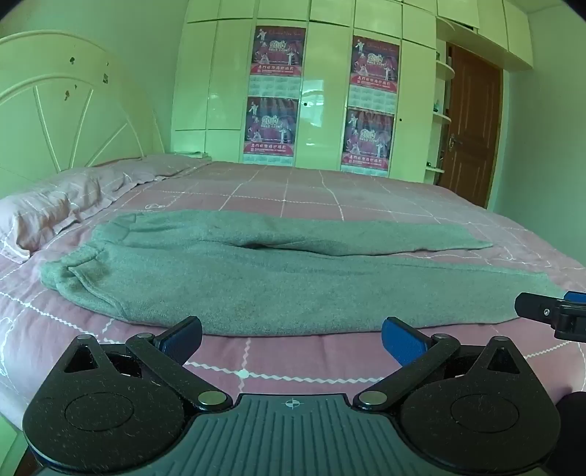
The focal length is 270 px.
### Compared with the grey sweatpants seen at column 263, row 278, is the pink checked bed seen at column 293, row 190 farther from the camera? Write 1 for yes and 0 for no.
1

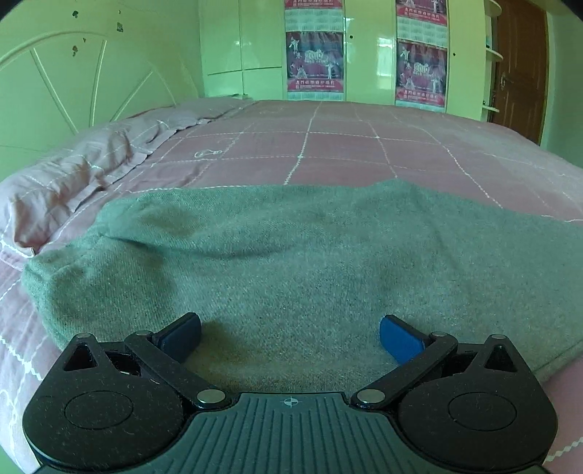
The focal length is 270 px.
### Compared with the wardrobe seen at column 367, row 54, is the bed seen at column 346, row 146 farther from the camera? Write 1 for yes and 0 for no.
0

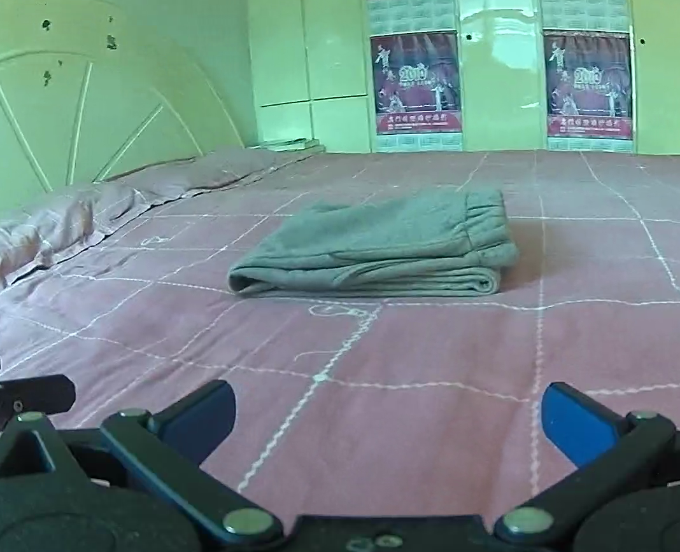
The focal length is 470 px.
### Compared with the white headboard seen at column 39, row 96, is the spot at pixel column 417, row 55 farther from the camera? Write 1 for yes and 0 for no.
1

